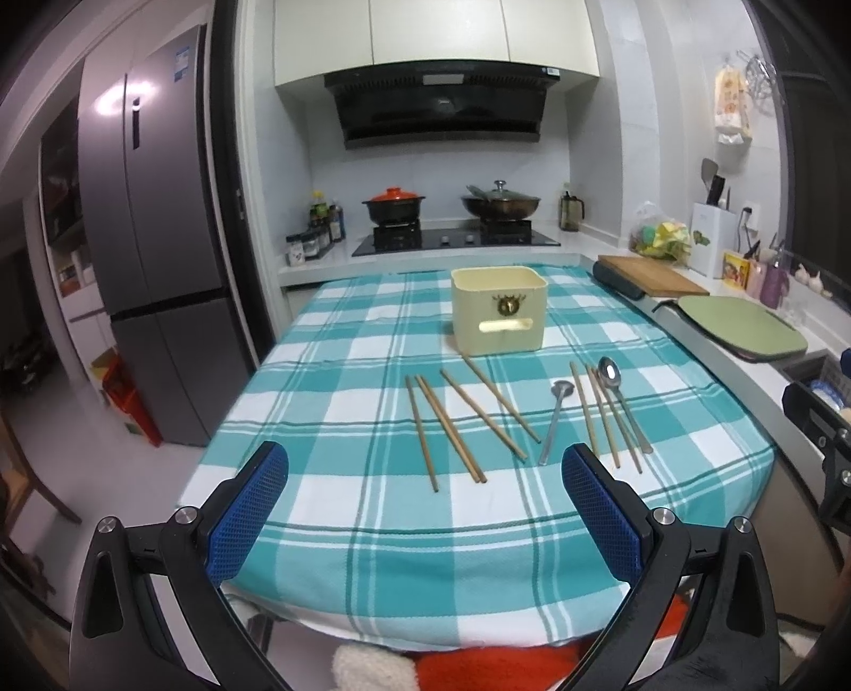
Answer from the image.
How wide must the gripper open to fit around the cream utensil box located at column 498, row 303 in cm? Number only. 16.3
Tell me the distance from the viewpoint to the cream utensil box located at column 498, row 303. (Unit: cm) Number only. 52.7
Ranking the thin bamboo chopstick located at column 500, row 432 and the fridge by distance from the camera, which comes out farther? fridge
